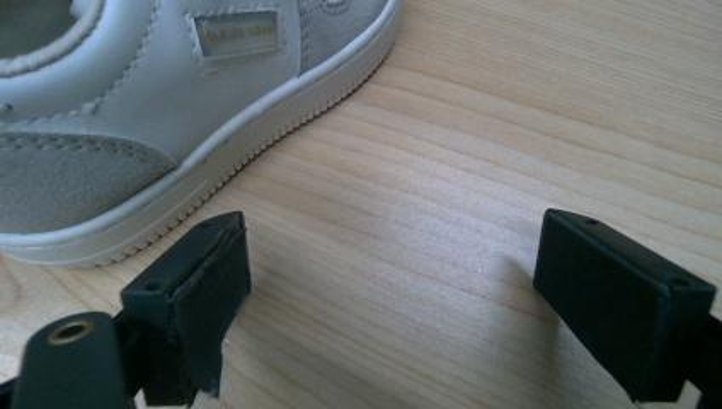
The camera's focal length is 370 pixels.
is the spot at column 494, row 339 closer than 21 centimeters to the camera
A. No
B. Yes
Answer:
B
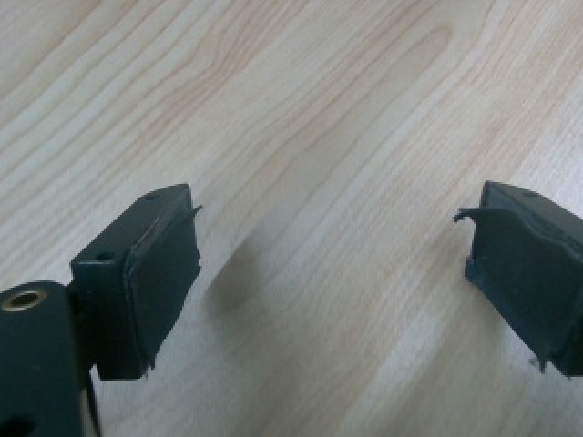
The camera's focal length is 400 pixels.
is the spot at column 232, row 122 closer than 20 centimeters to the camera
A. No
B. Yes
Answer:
B
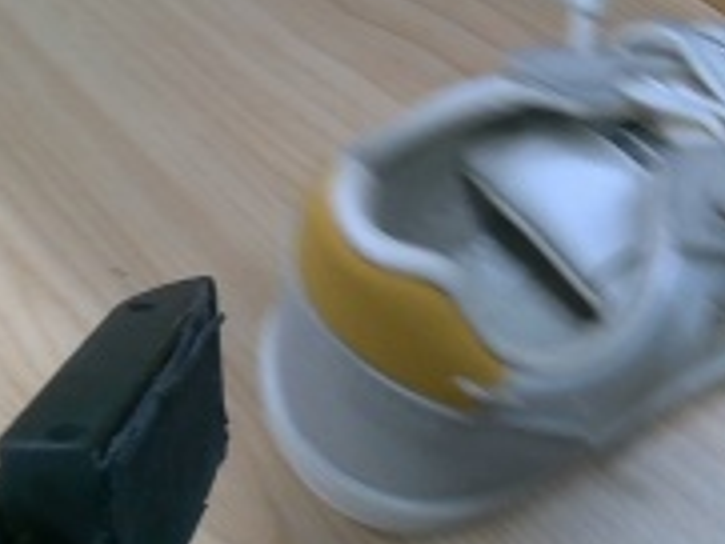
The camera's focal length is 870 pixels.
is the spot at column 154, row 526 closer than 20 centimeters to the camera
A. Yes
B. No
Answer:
A
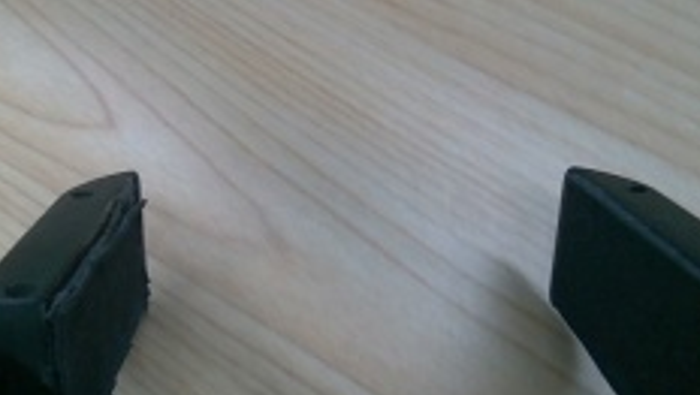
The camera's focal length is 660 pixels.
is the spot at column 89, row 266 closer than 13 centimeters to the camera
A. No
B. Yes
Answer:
B
